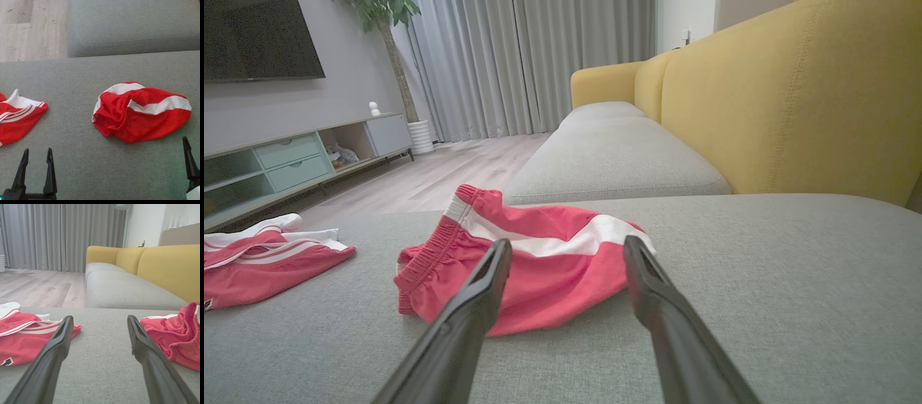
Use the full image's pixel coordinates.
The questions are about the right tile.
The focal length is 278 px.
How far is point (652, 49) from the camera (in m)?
3.20
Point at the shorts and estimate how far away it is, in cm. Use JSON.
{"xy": [551, 281], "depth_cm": 24.1}
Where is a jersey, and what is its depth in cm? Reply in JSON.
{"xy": [259, 269], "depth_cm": 32.8}
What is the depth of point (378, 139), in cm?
249.6
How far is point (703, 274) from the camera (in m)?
0.27
